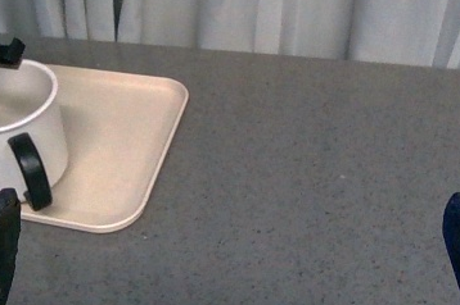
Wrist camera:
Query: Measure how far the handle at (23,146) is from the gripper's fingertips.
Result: Measured at the fingertips, my distance to the handle at (23,146) is 305 millimeters.
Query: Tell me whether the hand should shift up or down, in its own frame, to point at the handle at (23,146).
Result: To aim directly at the handle at (23,146), the end effector must shift, in its own frame, down.
